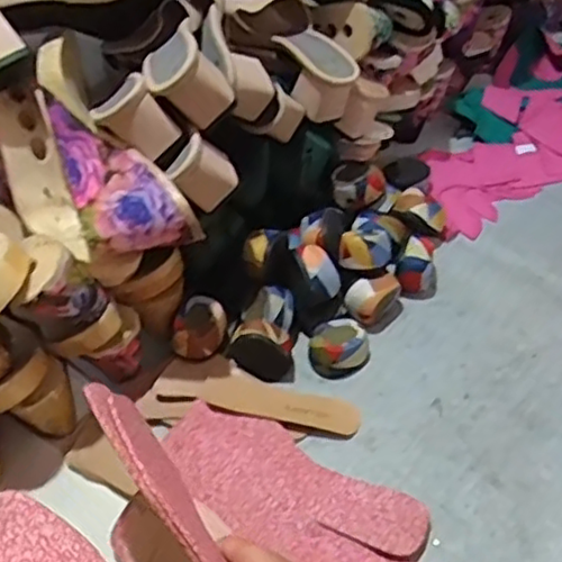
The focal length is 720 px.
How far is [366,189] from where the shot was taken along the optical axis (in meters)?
0.824

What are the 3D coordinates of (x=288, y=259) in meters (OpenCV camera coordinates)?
(0.008, -0.022, 0.738)

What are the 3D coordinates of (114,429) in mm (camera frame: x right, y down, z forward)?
(-116, 103, 500)

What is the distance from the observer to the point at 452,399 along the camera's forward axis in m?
0.712

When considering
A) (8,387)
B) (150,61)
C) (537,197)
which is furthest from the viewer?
(537,197)

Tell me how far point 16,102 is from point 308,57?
286mm

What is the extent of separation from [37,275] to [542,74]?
79.3 cm

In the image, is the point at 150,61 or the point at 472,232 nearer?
the point at 150,61

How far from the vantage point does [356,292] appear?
0.756 m

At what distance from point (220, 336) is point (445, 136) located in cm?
48.8

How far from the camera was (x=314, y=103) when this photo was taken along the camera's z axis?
0.775 meters

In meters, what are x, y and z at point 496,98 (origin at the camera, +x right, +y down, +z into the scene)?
(0.291, -0.247, 0.983)

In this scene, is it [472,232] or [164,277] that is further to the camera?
[472,232]

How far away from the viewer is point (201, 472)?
0.638 m

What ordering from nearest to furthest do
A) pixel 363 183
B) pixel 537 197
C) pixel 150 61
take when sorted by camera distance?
1. pixel 150 61
2. pixel 363 183
3. pixel 537 197

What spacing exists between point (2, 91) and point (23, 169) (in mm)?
69

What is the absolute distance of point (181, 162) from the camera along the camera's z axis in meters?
0.643

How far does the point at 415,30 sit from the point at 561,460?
487 millimetres

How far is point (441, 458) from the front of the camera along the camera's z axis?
0.661 metres

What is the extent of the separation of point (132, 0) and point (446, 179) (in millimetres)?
455

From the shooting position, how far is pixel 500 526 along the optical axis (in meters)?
0.609

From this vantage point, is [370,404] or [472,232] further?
[472,232]

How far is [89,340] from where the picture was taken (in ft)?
2.119
